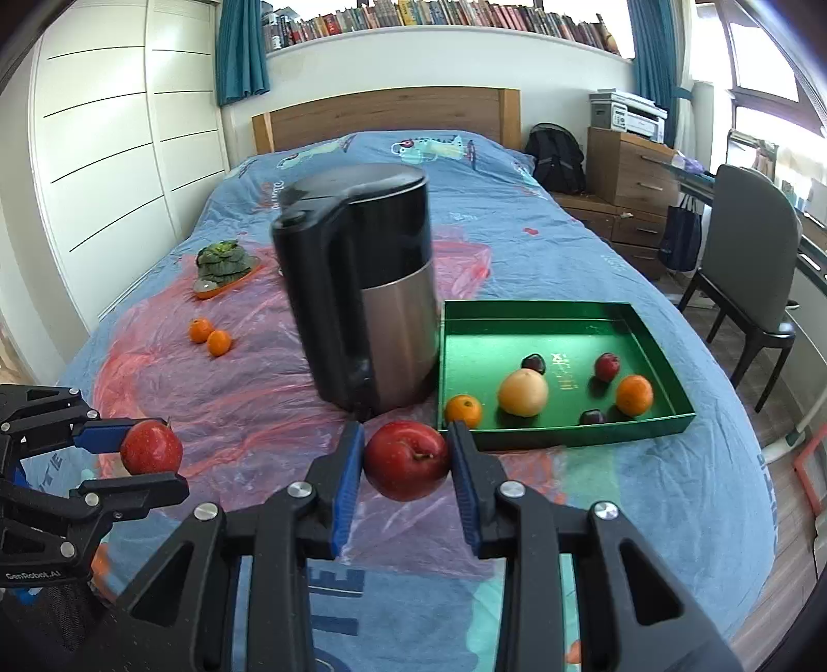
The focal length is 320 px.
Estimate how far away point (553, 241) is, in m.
0.676
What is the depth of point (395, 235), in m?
0.227
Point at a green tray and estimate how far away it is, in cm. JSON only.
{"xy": [568, 336], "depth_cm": 39.6}
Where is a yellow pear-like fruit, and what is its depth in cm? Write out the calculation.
Location: (523, 393)
Endpoints: (515, 416), (531, 369)
Span in the image = √((531 − 515)² + (416 − 369)²) = 50 px
Actual span ≈ 4.9 cm
Distance from the camera = focal length × actual span ÷ span in the image = 320 × 4.9 ÷ 50 = 31.4 cm
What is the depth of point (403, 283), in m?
0.255
